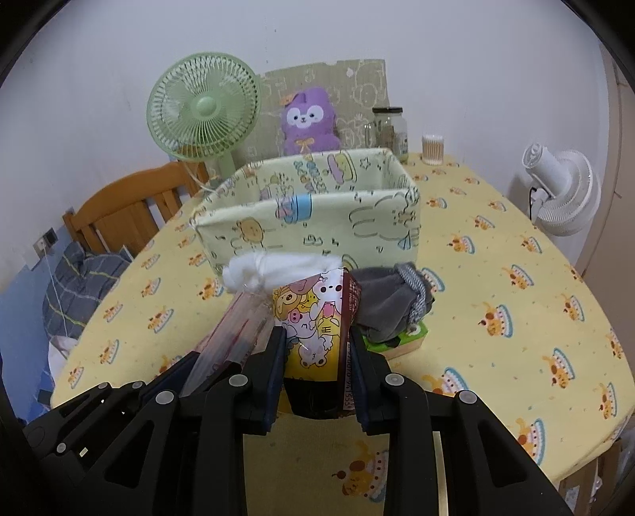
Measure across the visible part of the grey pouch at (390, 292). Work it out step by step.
True size ~ 4.7 cm
Edge pixels: (388, 267), (396, 336)
Apparent size = sqrt((396 - 388)**2 + (336 - 267)**2) = 69 px
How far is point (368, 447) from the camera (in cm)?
12.3
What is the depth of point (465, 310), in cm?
18.9
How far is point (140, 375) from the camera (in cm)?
18.2
